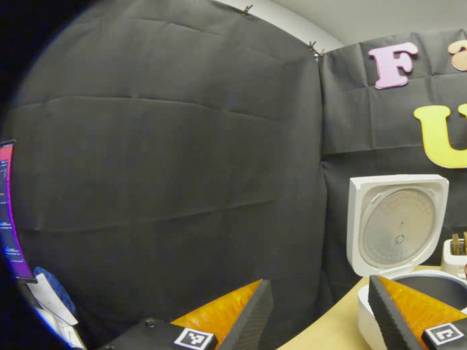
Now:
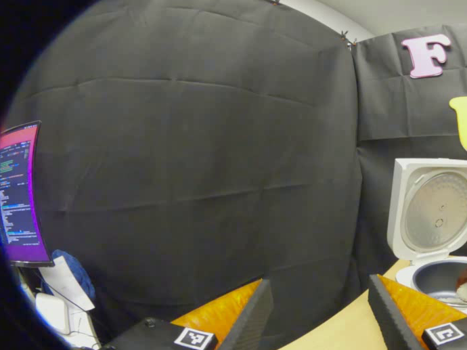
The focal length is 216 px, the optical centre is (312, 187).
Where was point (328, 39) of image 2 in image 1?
[295, 50]
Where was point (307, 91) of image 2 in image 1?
[270, 105]
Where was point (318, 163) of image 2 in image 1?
[281, 179]
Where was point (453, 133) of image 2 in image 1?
[417, 144]
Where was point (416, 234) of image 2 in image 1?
[376, 251]
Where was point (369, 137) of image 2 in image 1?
[333, 150]
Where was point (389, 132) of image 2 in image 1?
[353, 145]
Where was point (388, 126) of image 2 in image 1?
[353, 139]
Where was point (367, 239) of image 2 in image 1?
[336, 254]
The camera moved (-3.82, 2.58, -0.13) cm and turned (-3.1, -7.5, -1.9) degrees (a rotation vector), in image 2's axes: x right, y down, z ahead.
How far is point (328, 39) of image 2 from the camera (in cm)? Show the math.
In image 1: (295, 50)
Lens distortion: too large to triangulate
Depth ≈ 104.1 cm
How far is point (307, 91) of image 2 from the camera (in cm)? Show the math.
In image 1: (270, 105)
Lens distortion: too large to triangulate
Depth ≈ 91.7 cm
